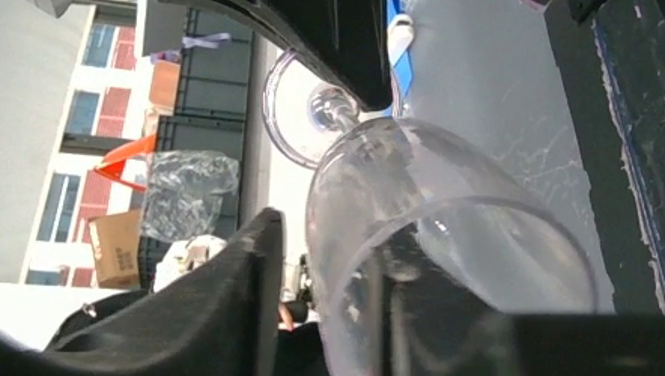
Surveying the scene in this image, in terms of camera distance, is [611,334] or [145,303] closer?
[611,334]

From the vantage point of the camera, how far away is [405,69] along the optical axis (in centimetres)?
102.6

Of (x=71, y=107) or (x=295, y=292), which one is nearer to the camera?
(x=295, y=292)

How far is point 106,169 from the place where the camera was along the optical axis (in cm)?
276.9

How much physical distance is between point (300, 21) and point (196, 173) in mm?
2165

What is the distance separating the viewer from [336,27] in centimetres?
29.0

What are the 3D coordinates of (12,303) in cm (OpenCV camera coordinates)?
(-115.7, 41.3, 243.0)

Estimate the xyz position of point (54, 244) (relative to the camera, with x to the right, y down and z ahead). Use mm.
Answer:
(-1092, 218, 2625)

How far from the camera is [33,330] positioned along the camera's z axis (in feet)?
7.887

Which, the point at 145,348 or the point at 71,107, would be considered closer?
the point at 145,348

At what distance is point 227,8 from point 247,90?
243.4cm

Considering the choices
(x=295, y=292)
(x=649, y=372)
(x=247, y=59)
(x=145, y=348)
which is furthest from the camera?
(x=247, y=59)

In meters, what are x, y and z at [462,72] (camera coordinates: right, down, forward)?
(0.159, -0.141, 0.783)

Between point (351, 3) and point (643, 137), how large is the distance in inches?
10.10

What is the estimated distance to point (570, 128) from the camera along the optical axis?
20.61 inches

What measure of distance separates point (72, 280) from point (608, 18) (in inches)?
96.94

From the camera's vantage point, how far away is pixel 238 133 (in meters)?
2.610

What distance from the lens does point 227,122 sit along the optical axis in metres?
2.629

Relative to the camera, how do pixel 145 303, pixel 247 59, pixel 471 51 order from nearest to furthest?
pixel 145 303, pixel 471 51, pixel 247 59

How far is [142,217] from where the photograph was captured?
95.42 inches

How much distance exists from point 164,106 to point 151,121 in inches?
3.16

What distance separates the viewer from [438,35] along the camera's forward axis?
0.891m

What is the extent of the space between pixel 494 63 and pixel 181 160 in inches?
73.56
